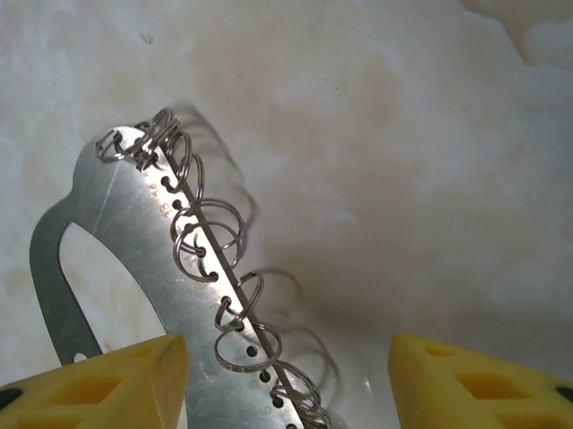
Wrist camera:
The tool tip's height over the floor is 3 centimeters.
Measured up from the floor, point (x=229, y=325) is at 0 centimeters.
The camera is 12 centimeters above the floor.
